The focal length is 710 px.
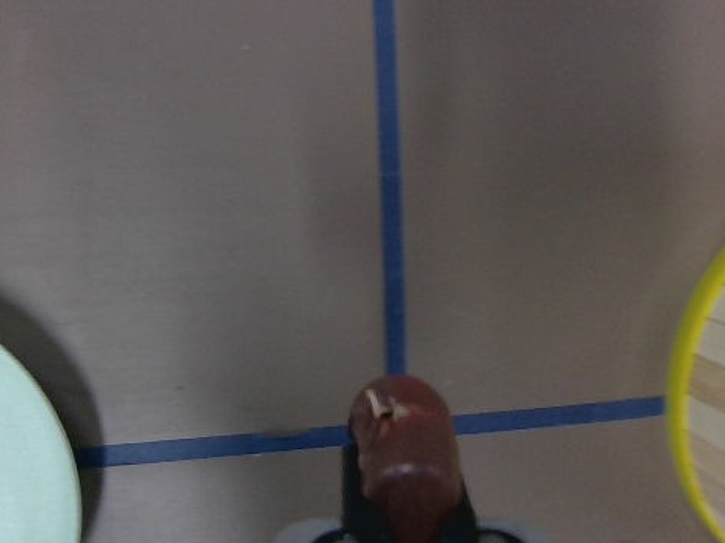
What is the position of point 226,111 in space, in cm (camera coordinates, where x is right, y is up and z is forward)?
(-6.2, 7.3, 31.8)

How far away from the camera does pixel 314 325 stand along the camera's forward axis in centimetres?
33.7

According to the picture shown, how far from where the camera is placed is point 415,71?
1.080 feet

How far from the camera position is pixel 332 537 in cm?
11.9

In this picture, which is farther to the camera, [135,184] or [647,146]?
[647,146]

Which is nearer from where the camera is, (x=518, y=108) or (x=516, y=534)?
(x=516, y=534)

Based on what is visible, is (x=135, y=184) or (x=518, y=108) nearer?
(x=135, y=184)

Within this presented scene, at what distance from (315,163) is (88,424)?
0.521 ft

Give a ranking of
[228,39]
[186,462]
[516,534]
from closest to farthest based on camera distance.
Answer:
[516,534] < [228,39] < [186,462]

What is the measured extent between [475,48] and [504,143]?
0.155 feet

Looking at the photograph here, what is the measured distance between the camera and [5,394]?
0.31 meters

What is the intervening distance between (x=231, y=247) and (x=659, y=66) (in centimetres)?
22.6

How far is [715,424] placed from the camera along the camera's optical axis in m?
0.31

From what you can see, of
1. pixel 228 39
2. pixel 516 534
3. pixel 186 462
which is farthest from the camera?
pixel 186 462

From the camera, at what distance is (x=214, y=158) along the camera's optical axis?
1.050 feet

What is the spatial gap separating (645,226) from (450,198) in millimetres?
101

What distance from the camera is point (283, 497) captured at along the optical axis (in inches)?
13.58

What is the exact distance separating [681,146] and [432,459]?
28.1 cm

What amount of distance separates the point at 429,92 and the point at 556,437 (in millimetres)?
182

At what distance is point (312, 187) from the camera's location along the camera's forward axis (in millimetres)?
329

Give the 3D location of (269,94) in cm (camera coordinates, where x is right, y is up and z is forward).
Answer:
(-4.2, 8.1, 32.0)

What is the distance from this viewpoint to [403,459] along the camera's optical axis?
0.434 feet

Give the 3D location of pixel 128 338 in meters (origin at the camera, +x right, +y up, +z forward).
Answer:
(-0.107, -0.030, 0.324)
